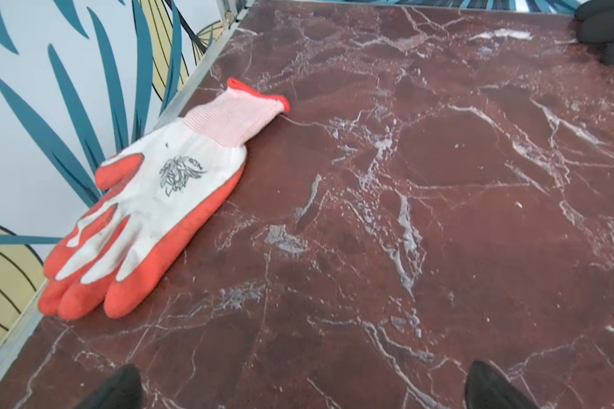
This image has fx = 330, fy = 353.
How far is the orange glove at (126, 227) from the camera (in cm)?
24.0
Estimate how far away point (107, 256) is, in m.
0.212
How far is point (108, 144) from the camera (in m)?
0.326
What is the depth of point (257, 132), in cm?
27.4
